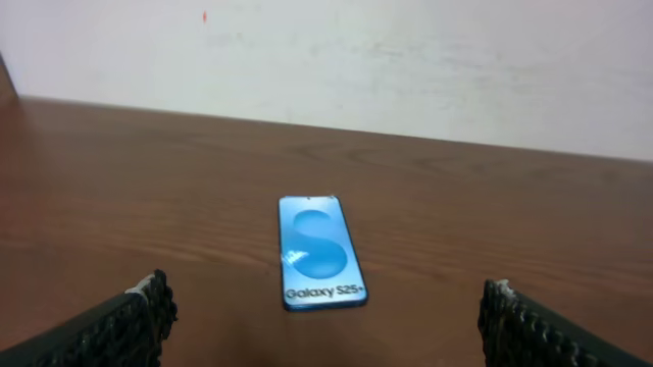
Please report the left/right offset of the phone at pixel column 322, row 281 from the gripper. Measure in centimeters. Digits only. Count left as positive.

0.5

Forward distance along the tool axis, fingertips to the phone at pixel column 322, row 281? Measure in centimeters. Digits only.

15.8

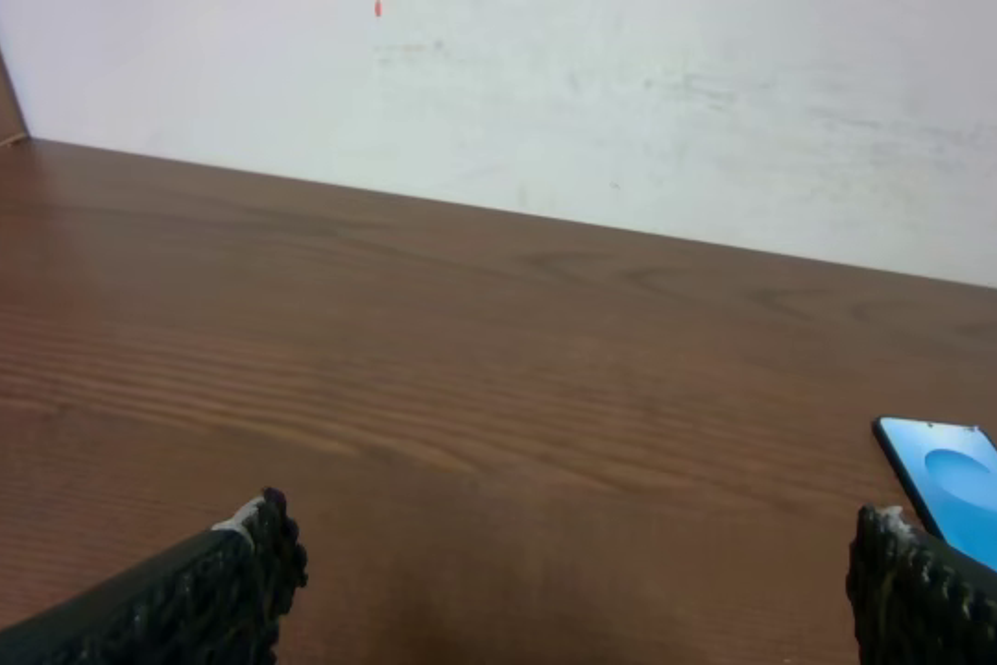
Please report the left/right offset of the phone at pixel column 977, row 508 from the gripper. Measure in centimeters. Digits only. Positive means left.

-22.2

Forward distance along the tool axis, fingertips to the phone at pixel column 977, row 508? Measure in centimeters. Digits only.

18.5

